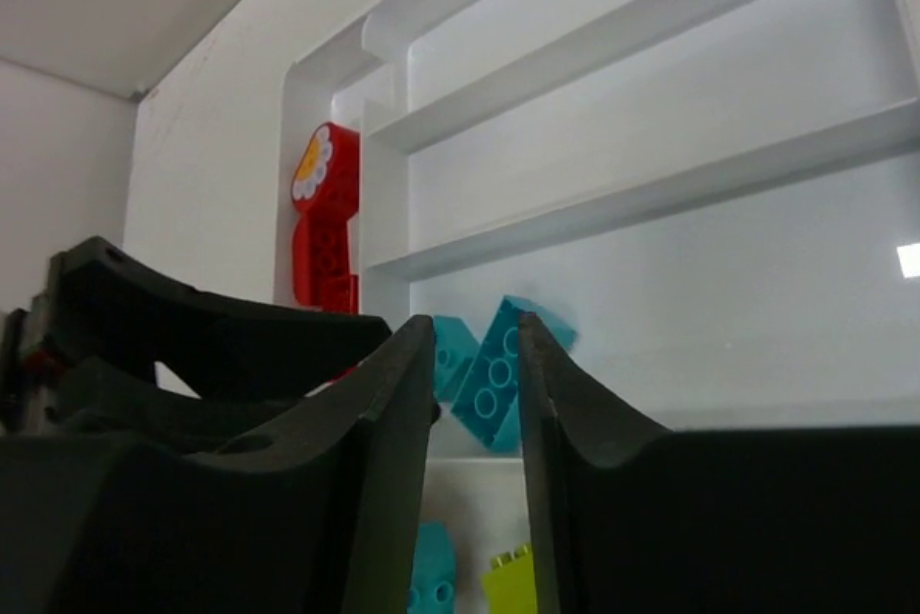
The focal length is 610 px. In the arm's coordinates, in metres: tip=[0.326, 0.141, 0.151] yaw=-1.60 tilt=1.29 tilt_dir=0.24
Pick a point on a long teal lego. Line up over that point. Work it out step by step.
Long teal lego: pixel (490, 383)
Going straight down, the gripper lands at: (698, 368)
Gap right in the image ≈ -0.090 m
Gap up in the image ≈ -0.001 m
Image right, in the arm's axes = (cos(yaw), sin(yaw)) = (cos(-1.60), sin(-1.60)) = (-0.029, -1.000)
Image up, in the arm's axes = (-sin(yaw), cos(yaw)) = (1.000, -0.029)
Move = gap right * image right + gap up * image up = -0.090 * (-0.029, -1.000) + (-0.001) * (1.000, -0.029) = (0.002, 0.090) m
Target = tip + move = (0.326, 0.141) + (0.002, 0.090) = (0.328, 0.231) m
Distance to move = sqrt(0.002^2 + 0.090^2) = 0.090 m
Lined up before the move (within 0.02 m)? 0.090 >= 0.02, so no
